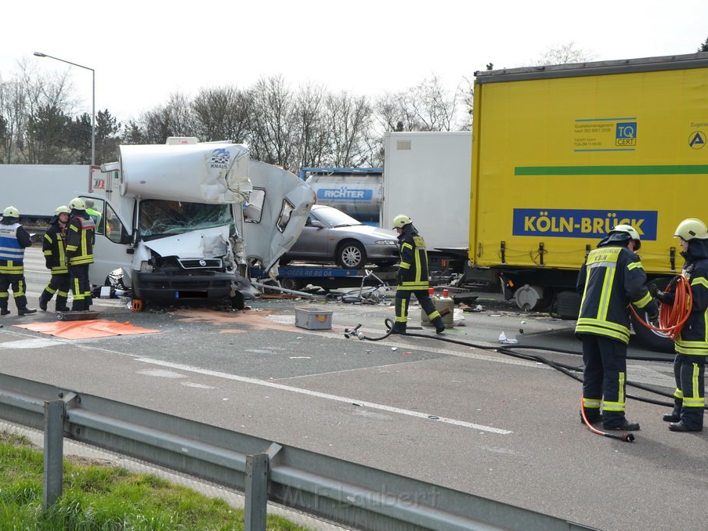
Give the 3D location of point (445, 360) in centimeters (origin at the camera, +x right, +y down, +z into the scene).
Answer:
(110, 114, 967)

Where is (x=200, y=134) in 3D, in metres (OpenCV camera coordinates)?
(-10.26, -8.79, 54.13)

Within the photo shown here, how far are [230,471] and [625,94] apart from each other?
9063mm

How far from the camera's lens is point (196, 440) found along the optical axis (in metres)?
3.53

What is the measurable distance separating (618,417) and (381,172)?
82.3ft

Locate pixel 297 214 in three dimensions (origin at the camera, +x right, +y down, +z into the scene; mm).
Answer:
(-1112, -1005, 15808)

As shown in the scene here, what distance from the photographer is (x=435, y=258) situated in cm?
1625

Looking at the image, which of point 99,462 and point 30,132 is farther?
point 30,132

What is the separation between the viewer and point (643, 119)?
10666mm

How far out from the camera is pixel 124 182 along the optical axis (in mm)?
13609

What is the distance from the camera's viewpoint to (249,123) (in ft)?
178

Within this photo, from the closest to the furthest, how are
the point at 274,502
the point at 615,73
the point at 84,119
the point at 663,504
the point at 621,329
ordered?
the point at 274,502
the point at 663,504
the point at 621,329
the point at 615,73
the point at 84,119

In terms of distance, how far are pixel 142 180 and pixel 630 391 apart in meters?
8.81

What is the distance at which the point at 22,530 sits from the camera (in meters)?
4.03

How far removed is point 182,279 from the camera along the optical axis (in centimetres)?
1323

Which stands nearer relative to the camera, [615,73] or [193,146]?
[615,73]

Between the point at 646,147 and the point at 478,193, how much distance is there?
2.44 metres

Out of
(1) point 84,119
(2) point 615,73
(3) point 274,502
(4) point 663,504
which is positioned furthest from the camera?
(1) point 84,119

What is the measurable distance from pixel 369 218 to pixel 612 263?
967 inches

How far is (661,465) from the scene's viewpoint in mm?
5636

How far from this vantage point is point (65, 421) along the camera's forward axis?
13.2 ft

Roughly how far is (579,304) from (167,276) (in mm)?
6524
